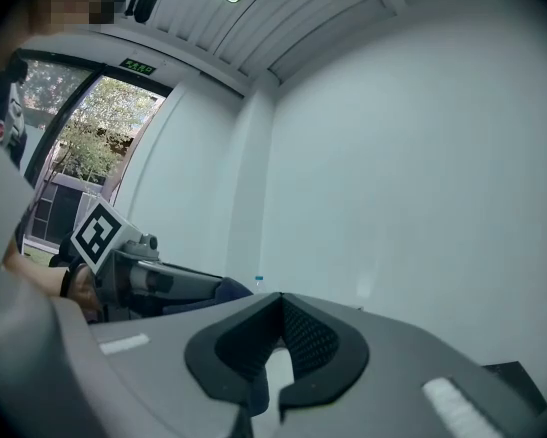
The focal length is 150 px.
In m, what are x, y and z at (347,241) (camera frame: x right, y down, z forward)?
(0.256, 0.078, 0.486)

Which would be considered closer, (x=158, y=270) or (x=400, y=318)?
(x=158, y=270)

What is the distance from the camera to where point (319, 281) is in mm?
528

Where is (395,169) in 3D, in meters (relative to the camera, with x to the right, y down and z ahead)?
(0.402, -0.167, 0.403)

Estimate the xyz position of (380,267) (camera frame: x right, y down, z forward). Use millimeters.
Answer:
(322, 146, 383)

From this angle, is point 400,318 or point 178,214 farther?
point 178,214

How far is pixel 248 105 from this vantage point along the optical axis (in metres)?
1.10

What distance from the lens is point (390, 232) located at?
0.38 meters

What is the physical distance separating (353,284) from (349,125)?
0.67 meters

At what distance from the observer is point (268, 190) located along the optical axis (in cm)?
91.1

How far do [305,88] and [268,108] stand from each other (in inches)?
13.63

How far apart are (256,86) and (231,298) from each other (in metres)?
1.67

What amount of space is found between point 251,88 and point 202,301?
1.80m

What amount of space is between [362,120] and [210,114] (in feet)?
3.92

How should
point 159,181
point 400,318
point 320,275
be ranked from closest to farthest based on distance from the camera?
point 400,318, point 320,275, point 159,181

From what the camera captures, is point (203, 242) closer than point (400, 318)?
No

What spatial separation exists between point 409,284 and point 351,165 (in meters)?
0.46

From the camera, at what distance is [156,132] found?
0.83 m

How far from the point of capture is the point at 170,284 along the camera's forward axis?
0.463 feet

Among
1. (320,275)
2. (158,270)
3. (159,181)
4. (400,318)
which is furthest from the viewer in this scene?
(159,181)

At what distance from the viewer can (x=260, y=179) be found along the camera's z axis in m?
0.93

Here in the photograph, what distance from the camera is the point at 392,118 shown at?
0.42 m

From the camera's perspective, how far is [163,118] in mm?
863
